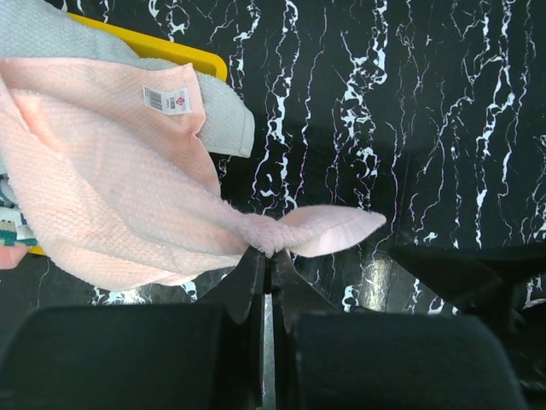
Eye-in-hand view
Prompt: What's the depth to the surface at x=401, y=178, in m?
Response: About 0.467 m from the camera.

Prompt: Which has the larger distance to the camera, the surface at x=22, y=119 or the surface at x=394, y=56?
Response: I'd go with the surface at x=394, y=56.

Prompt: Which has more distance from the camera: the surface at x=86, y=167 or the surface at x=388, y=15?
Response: Probably the surface at x=388, y=15.

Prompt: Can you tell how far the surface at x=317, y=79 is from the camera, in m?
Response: The camera is 0.449 m from the surface at x=317, y=79.

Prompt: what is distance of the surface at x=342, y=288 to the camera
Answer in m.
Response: The surface at x=342, y=288 sits about 0.447 m away.

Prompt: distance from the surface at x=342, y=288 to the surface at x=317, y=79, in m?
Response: ~0.283 m

